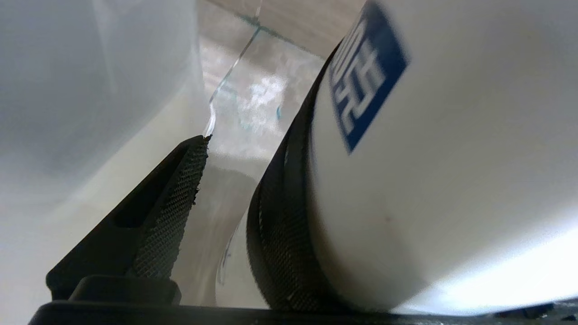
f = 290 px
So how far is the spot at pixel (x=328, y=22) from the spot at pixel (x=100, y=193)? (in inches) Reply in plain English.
A straight line from the spot at pixel (x=328, y=22) to the spot at pixel (x=100, y=193) would be 11.6 inches long.
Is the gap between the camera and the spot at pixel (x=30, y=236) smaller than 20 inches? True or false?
True.
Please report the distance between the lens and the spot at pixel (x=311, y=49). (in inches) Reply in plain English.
Measured from the camera, the spot at pixel (x=311, y=49) is 15.0 inches away.
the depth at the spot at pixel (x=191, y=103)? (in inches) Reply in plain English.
Looking through the camera, the spot at pixel (x=191, y=103) is about 11.5 inches away.
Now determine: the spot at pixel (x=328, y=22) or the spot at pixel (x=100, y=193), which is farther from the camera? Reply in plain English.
In terms of distance to the camera, between the spot at pixel (x=328, y=22) and the spot at pixel (x=100, y=193) the larger belongs to the spot at pixel (x=328, y=22).
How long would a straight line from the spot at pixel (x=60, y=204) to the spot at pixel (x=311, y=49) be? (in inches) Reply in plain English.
Measured point to point, the spot at pixel (x=60, y=204) and the spot at pixel (x=311, y=49) are 12.3 inches apart.
